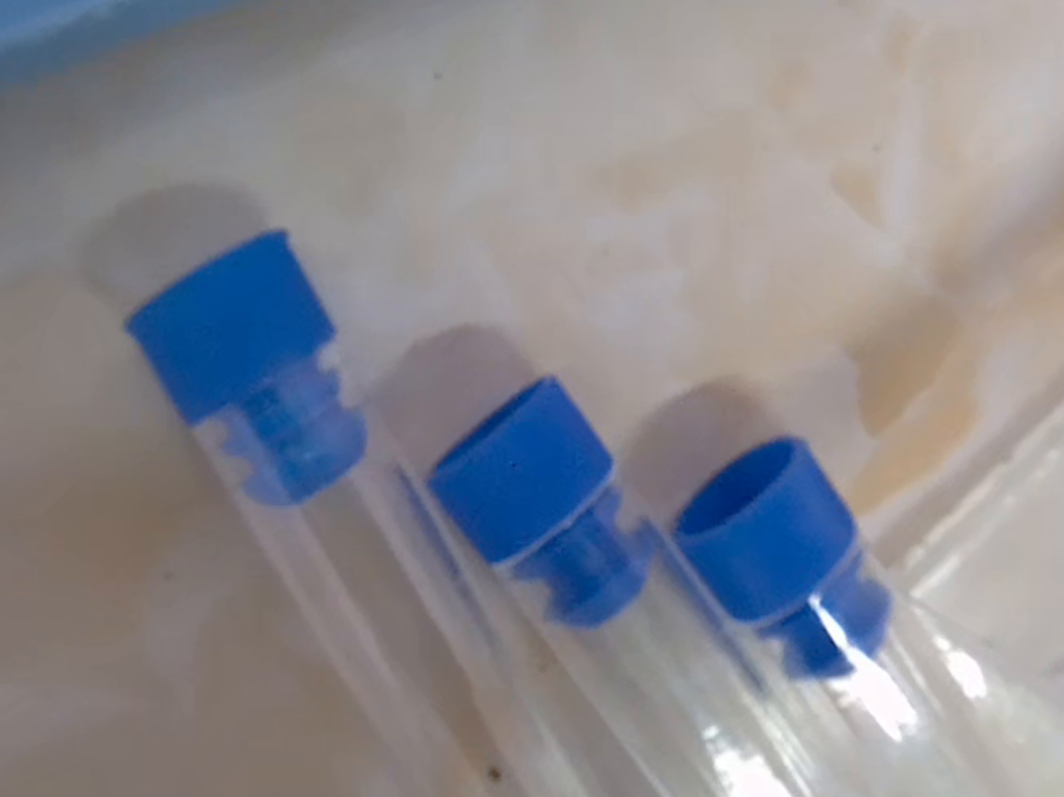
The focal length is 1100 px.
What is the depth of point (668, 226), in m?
0.112
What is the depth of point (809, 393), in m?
0.115
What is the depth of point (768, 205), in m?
0.113
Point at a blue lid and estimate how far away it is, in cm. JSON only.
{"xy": [238, 319], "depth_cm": 10.1}
